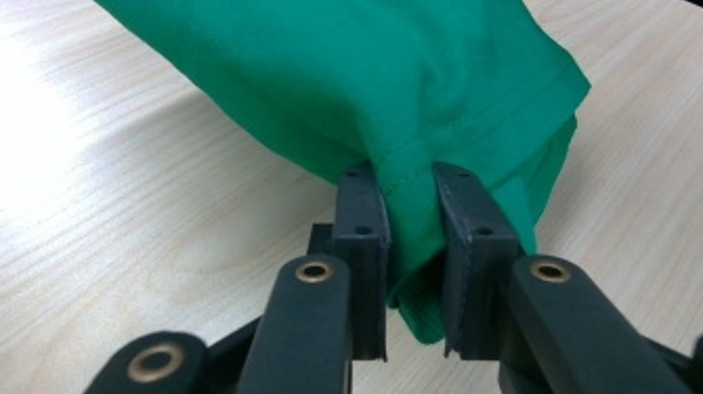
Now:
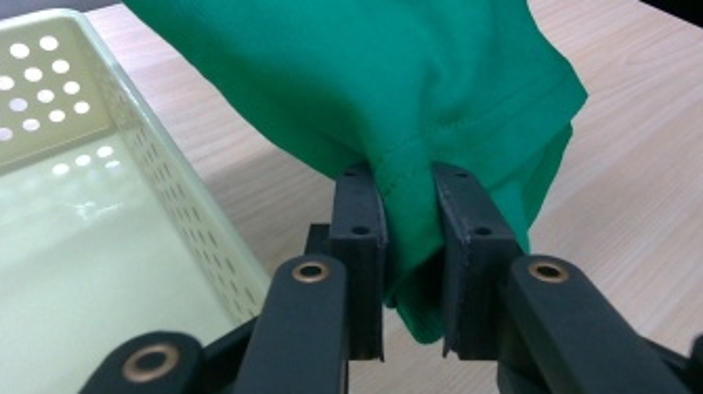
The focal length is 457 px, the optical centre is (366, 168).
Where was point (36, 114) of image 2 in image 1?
out of view
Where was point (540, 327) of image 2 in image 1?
on the gripper
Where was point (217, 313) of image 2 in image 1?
out of view
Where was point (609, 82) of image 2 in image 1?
hidden
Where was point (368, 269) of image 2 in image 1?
on the gripper
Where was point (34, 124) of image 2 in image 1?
out of view
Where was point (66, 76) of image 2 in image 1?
out of view
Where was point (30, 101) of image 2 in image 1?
out of view
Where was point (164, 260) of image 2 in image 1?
out of view
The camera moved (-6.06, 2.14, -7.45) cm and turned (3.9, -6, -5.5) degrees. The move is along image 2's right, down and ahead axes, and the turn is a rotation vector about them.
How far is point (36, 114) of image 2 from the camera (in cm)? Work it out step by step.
Match in image 1: out of view, so can't triangulate
Depth by eye ≈ 28.1 cm
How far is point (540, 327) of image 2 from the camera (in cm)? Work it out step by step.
Match in image 1: it moves with the camera, so can't triangulate
Depth by eye ≈ 6.0 cm
